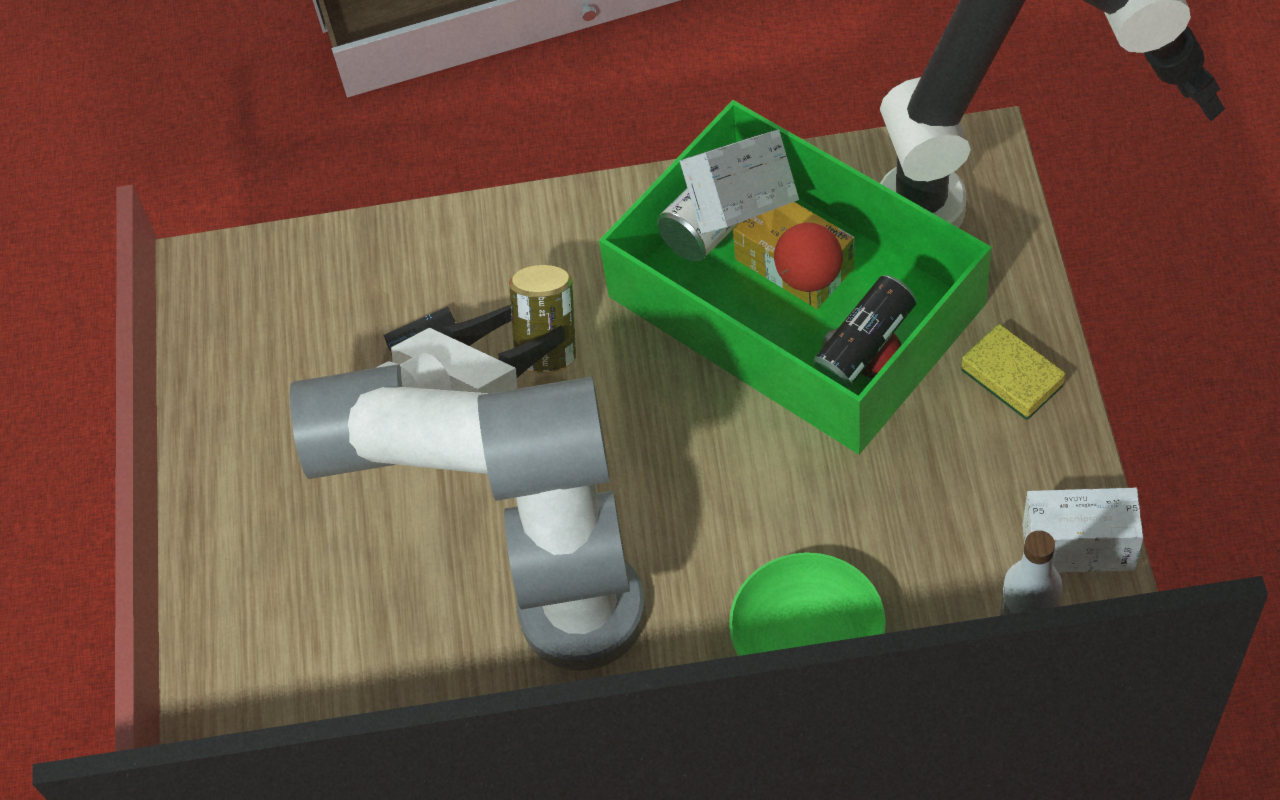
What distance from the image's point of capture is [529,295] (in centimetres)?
245.5

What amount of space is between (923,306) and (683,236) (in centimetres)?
30.5

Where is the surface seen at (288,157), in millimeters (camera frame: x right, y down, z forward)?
(-596, -411, 3597)

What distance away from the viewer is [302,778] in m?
2.026

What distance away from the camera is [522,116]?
3.600 meters

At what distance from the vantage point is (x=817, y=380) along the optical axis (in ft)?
7.881

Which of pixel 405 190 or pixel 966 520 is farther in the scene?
pixel 405 190

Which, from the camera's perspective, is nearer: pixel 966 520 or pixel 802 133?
pixel 966 520

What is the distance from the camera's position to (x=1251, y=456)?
3147mm

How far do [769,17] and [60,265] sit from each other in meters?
1.272

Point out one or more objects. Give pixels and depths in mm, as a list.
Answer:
- can [543,312]: 2464 mm
- bowl [804,604]: 2374 mm

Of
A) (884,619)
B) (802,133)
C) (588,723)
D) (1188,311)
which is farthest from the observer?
(802,133)

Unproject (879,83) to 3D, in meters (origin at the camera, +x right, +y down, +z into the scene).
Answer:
(0.403, -0.533, 3.571)

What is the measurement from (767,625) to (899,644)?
418 millimetres

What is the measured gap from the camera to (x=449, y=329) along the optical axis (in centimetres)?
246.3

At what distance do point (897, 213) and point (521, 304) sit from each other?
1.526 ft

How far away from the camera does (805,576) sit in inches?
93.28

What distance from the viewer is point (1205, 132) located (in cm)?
346.1
